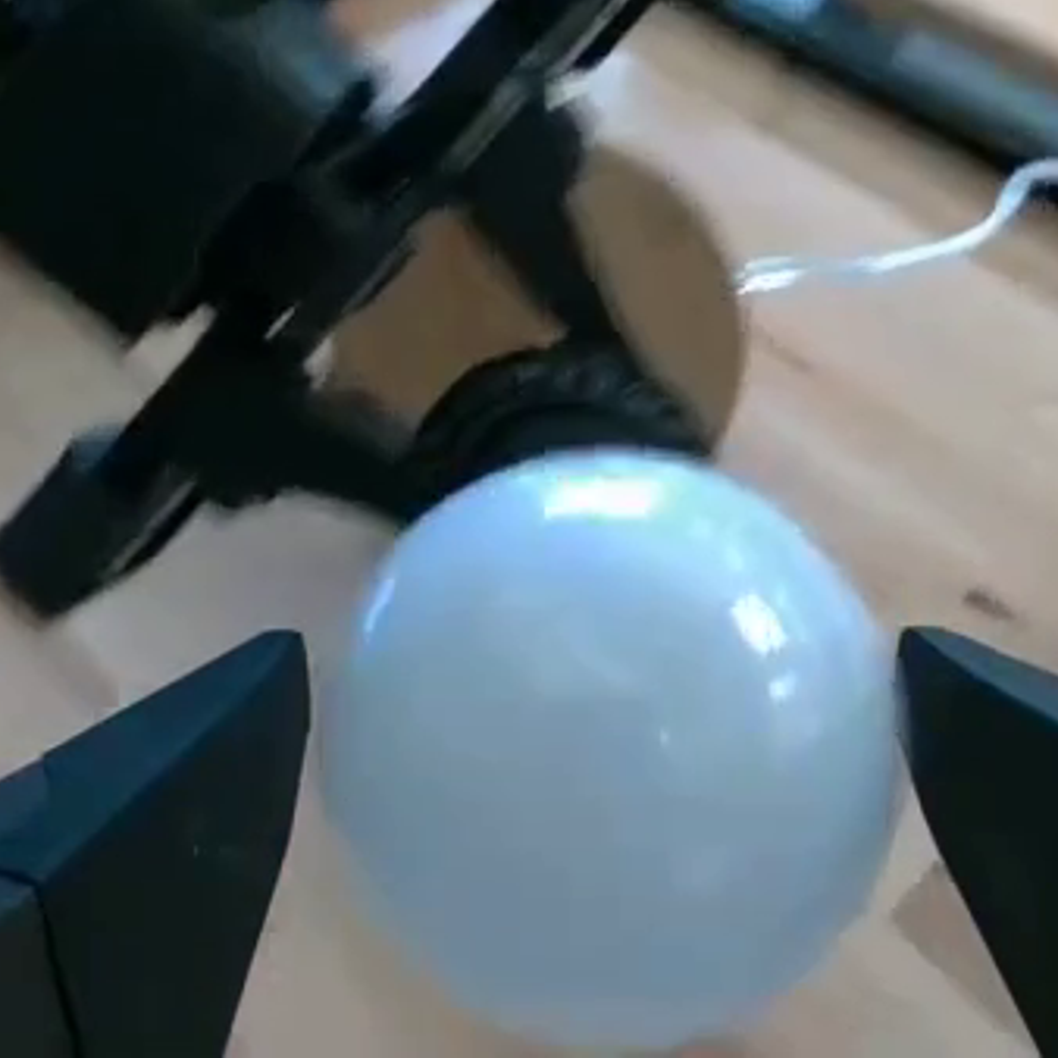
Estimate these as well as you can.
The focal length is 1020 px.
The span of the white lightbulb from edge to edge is 0.057 meters.
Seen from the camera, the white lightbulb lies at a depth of 0.091 meters.
